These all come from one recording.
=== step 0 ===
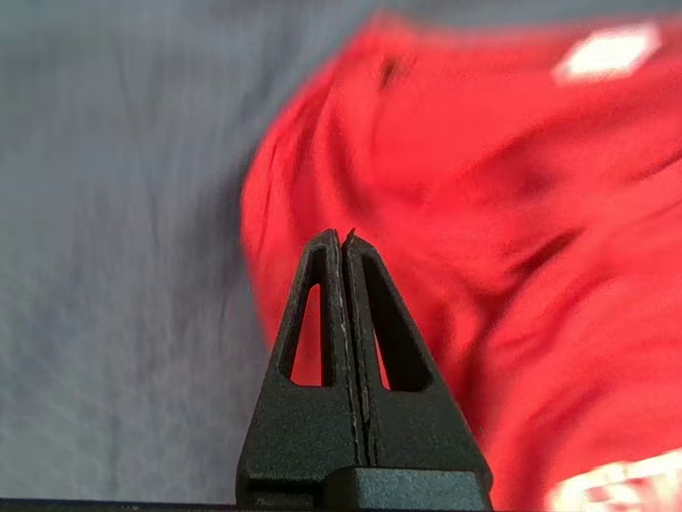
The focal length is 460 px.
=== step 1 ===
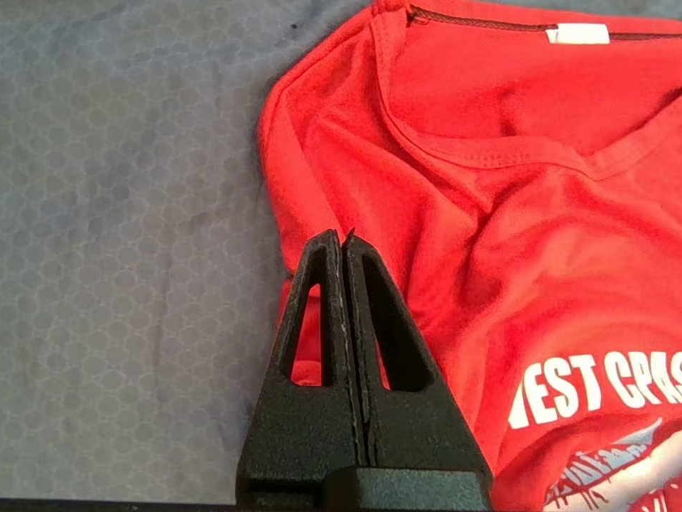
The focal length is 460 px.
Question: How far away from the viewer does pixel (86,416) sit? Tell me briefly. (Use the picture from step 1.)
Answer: It's roughly 157mm from the lens.

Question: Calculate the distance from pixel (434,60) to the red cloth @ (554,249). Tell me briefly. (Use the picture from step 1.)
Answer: The distance is about 99mm.

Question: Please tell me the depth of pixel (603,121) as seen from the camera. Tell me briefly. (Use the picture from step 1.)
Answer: 229mm from the camera.

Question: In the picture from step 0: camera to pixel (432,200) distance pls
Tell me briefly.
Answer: 157mm from the camera.

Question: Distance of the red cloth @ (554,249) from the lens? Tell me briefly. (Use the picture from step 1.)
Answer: Its depth is about 214mm.

